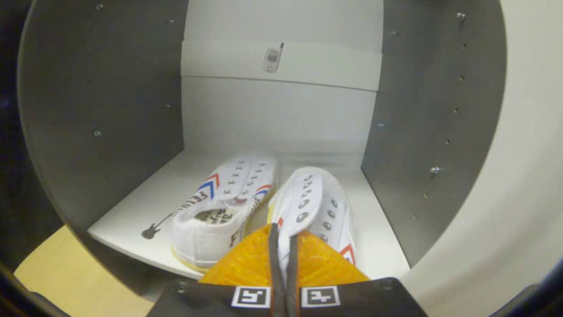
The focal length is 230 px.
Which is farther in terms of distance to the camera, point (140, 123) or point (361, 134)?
point (361, 134)

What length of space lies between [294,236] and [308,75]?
29.5 centimetres

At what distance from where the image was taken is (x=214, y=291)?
0.228 feet

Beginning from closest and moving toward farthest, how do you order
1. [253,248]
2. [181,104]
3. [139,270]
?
[253,248] → [139,270] → [181,104]

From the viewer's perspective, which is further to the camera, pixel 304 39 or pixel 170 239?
pixel 304 39

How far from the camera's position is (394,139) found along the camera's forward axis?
0.272 m

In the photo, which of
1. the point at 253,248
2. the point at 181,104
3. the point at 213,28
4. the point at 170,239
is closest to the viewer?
the point at 253,248

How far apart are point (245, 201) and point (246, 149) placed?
186 millimetres

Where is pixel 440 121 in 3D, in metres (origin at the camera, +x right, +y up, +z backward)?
(0.145, 0.035, -0.168)

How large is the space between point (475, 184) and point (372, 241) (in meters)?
0.134

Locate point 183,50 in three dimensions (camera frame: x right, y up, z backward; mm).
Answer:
(-177, 212, -331)

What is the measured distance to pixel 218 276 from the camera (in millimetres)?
88

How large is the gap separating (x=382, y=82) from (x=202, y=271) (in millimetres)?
369

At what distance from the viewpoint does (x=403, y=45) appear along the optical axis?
23.0 centimetres

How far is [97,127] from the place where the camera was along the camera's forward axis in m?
0.191

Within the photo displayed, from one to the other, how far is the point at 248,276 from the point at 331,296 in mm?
40

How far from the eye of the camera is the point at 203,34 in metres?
0.319

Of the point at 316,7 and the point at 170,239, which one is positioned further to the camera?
the point at 316,7

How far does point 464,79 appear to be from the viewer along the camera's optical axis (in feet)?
0.417

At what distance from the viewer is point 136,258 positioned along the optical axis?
17.2 centimetres

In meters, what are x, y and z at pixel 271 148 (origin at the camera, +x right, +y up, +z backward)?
(-0.019, 0.020, -0.406)

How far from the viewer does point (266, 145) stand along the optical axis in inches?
15.89

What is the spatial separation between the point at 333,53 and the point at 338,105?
0.101 m
